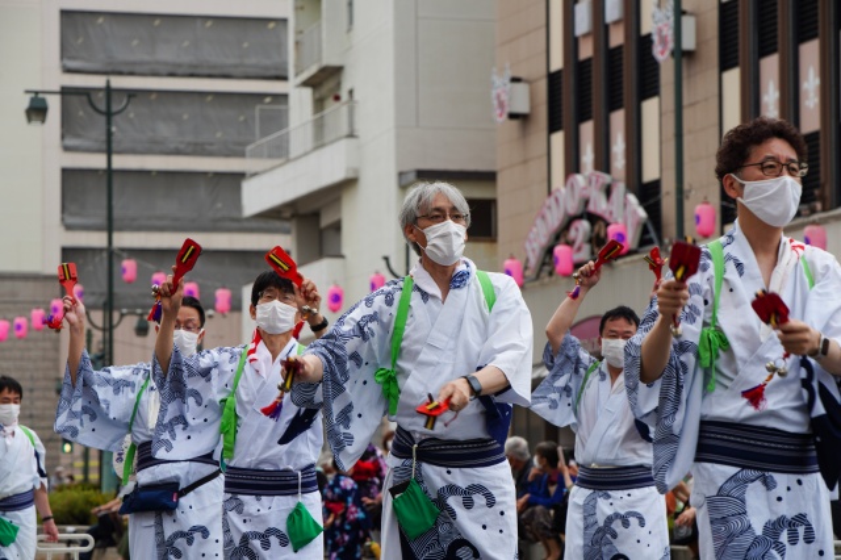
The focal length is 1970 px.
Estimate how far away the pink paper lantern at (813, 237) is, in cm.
2178.1
